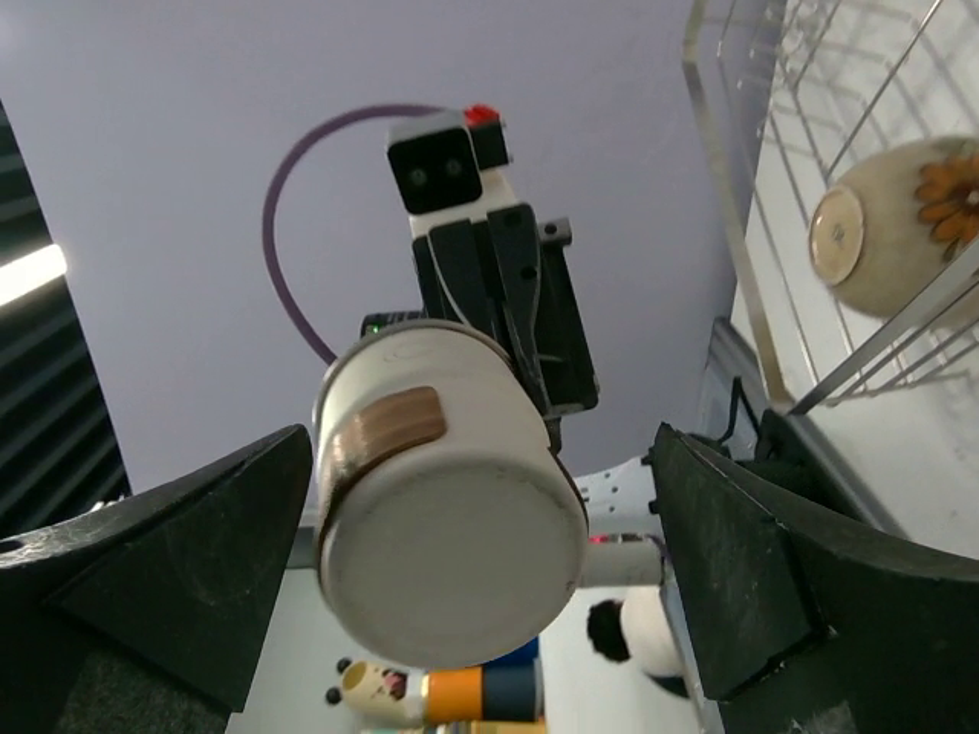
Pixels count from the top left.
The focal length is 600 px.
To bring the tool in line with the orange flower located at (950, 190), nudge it right.
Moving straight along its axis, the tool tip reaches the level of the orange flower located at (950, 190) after 19.6 centimetres.
